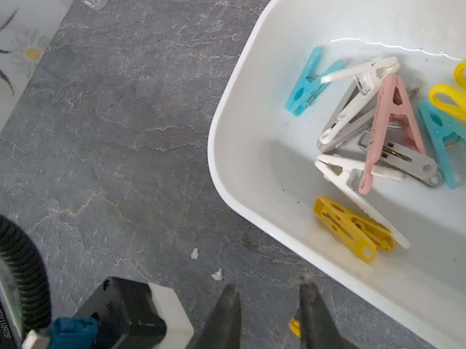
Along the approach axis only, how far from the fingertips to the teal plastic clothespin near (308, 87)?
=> Something like 6.7 inches.
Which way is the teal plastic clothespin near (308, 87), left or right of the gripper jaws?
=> Hmm, right.
